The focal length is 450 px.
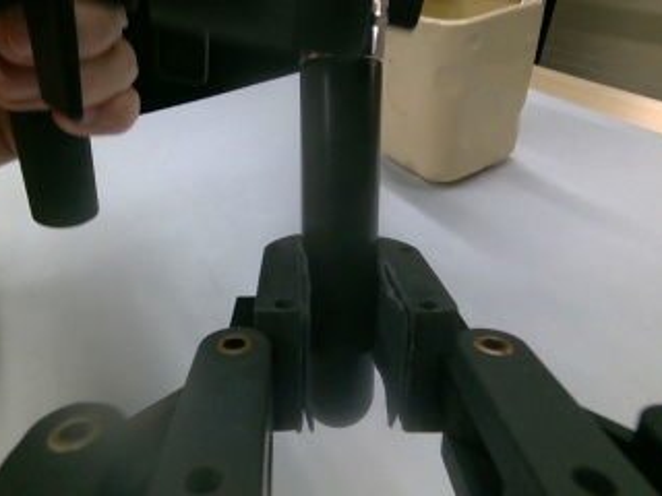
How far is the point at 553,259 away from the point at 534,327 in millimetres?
54

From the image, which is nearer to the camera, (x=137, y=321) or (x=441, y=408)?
(x=441, y=408)

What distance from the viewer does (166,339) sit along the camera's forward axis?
0.757 ft

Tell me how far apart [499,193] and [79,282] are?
0.280m

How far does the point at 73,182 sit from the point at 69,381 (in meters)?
0.099

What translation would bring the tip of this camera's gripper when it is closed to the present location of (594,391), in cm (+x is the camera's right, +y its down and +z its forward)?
(10.8, 5.3, 8.1)

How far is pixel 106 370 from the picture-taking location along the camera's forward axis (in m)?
0.217

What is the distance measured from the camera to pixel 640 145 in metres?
0.341

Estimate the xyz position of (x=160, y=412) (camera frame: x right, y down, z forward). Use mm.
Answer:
(-25, 24, 64)

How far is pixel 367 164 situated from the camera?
0.249 ft

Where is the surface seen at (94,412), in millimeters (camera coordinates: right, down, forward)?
(-32, 22, 58)

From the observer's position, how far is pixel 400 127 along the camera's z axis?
315 millimetres

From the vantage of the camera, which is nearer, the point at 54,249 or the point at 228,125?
the point at 54,249

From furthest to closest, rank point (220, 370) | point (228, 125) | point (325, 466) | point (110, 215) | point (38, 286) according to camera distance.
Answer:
1. point (228, 125)
2. point (110, 215)
3. point (38, 286)
4. point (325, 466)
5. point (220, 370)

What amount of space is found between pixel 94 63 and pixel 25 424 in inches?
6.45

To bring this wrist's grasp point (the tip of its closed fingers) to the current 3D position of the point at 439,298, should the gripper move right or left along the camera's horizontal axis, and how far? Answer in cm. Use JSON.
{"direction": "right", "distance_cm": 1.8}

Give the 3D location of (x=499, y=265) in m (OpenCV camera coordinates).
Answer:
(0.093, 0.010, 0.256)

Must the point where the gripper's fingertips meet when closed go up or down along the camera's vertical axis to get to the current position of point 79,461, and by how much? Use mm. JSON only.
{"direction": "down", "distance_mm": 19}

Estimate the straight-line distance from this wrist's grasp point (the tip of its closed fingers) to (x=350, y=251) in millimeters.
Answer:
34

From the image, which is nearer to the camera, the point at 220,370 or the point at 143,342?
the point at 220,370

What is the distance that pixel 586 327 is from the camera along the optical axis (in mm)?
219

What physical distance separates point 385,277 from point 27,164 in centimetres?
17.7

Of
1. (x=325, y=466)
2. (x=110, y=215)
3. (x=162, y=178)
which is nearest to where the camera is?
(x=325, y=466)

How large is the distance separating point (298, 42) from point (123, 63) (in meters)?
0.129

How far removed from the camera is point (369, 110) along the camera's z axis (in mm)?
74

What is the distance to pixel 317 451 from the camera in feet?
0.594

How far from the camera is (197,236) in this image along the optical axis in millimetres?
299
